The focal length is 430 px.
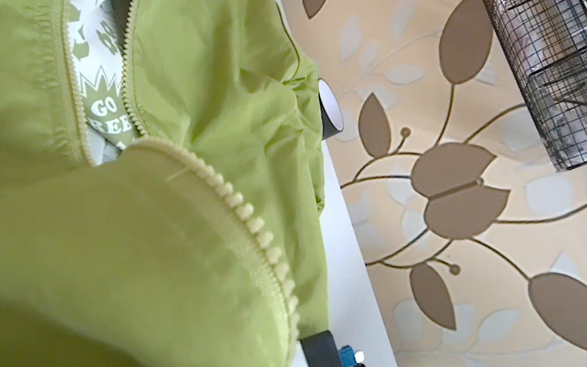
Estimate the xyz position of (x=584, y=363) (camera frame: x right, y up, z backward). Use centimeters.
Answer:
(42.7, -24.6, -66.6)

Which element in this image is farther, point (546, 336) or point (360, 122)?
point (360, 122)

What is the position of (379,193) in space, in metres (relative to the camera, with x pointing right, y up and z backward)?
(0.153, -0.015, -0.794)

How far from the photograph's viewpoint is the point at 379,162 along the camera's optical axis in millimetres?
794

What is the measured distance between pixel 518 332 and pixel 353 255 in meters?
0.28

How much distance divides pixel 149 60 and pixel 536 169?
614 mm

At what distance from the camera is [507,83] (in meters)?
0.71

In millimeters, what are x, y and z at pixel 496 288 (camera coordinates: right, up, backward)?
(323, -156, -715)

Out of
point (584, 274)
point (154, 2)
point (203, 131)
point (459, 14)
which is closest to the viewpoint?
point (154, 2)

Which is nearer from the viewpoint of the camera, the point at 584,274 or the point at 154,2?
the point at 154,2

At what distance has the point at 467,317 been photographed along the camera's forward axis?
733mm

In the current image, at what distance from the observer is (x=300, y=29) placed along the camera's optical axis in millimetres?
858

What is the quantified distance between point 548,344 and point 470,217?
206mm

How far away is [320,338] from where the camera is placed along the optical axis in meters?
0.33

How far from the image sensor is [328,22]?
2.741 ft

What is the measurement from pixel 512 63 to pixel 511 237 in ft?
0.84

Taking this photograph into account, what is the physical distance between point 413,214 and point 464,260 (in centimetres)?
10.6

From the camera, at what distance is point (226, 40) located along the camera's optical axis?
0.41 meters

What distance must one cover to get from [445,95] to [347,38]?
0.682 feet

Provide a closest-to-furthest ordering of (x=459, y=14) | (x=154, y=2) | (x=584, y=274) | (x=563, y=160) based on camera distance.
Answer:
(x=154, y=2) < (x=563, y=160) < (x=584, y=274) < (x=459, y=14)

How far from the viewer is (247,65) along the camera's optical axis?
16.75 inches

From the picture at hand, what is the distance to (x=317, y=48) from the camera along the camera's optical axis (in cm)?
84.4

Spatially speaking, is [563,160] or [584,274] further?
[584,274]
